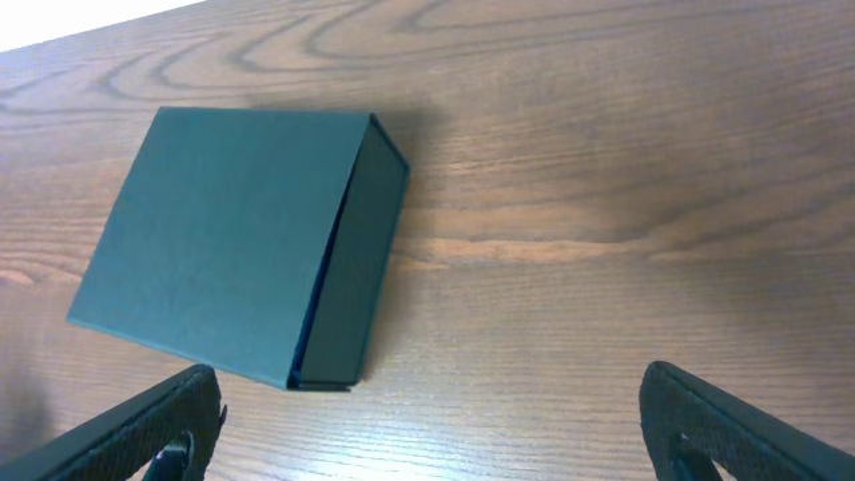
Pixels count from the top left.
Could you work out how far sideways the hand needs to shift to line up with the container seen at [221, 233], in inches? No need to be exact. 5in to the left
From this vantage point, how far off is the container, in inches? No need to be exact. Roughly 11in
